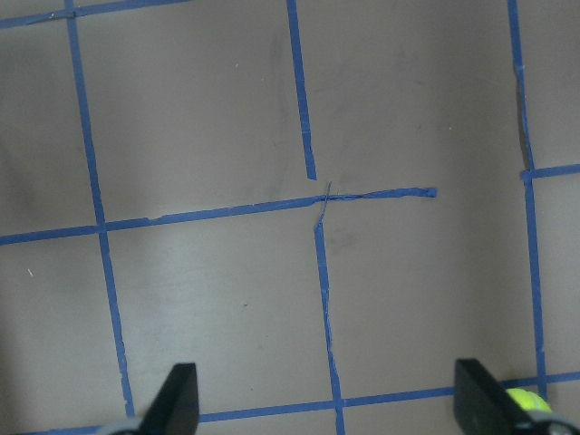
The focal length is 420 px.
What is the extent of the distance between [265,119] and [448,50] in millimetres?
210

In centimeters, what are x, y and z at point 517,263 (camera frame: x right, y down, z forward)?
(25.5, 5.0, 47.3)

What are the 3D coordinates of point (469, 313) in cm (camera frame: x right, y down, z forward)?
(20.3, 10.7, 47.9)

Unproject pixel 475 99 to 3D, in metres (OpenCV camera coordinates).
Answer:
(0.200, -0.130, 0.457)

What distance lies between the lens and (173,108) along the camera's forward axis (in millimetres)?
462

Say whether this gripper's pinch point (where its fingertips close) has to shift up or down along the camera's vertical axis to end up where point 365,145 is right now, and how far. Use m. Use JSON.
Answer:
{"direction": "up", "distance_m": 0.139}

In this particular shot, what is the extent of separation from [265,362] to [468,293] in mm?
245

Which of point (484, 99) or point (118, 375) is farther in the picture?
point (118, 375)

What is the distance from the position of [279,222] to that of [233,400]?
0.708ft

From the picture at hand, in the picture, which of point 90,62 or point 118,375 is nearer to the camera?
point 90,62

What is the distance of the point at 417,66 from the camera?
17.92 inches

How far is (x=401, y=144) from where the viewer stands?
46.3 centimetres

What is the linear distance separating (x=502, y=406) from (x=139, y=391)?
1.545 feet

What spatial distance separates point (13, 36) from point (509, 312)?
63.2 cm

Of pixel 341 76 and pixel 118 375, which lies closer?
pixel 341 76

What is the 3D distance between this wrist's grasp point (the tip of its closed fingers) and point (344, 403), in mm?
369

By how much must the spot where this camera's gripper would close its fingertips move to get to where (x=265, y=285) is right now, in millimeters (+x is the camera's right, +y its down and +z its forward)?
(-42, 18, 319)

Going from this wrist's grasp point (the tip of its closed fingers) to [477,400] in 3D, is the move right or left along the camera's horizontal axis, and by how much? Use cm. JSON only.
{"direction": "right", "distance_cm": 4.4}

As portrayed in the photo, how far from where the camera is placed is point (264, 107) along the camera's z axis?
1.513 feet

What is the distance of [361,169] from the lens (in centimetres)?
46.6

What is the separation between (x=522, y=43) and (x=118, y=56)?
438 mm

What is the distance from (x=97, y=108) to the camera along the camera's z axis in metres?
0.463

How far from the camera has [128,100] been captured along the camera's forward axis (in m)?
0.462

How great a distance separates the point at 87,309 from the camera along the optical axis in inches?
19.05

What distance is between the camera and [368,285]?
477mm
